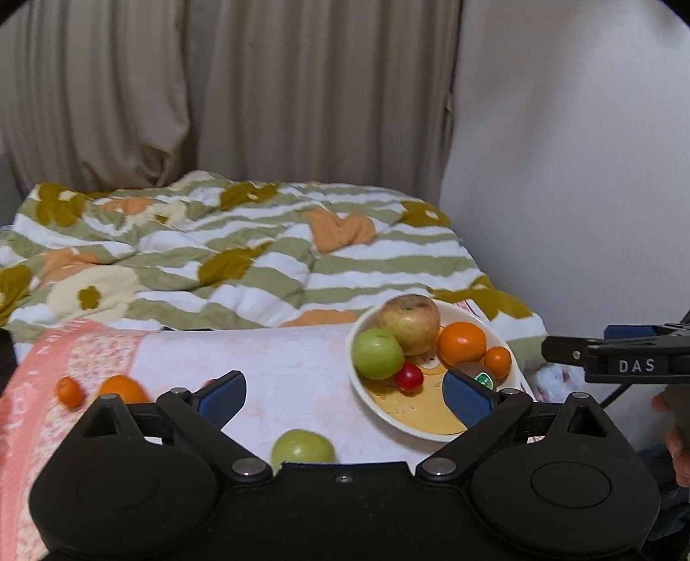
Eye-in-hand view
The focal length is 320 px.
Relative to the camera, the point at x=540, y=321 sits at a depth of 583 mm.
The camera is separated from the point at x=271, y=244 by 812 mm.
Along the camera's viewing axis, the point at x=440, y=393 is 333 mm out.
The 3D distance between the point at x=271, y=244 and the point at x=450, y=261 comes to 490 mm.
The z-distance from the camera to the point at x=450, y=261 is 872 mm.
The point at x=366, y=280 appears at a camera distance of 808 mm.
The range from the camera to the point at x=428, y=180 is 1357 mm.
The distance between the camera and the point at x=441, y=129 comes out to 1189 mm.
